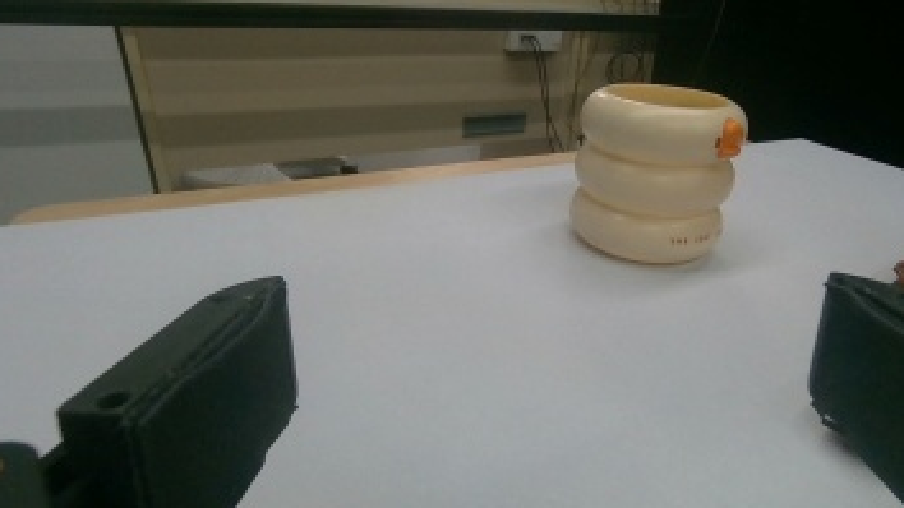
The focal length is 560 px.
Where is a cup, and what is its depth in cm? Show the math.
Location: (662, 131)
Opposite edges: (574, 163), (732, 183)
Size in pixels = sqrt((732 - 574)^2 + (183 - 163)^2) = 159 px
True size ≈ 9.7 cm
Depth = focal length * true size / size in pixels = 560 * 9.7 / 159 = 34.2 cm
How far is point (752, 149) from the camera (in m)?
0.629
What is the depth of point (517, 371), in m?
0.255
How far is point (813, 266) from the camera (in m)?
0.371
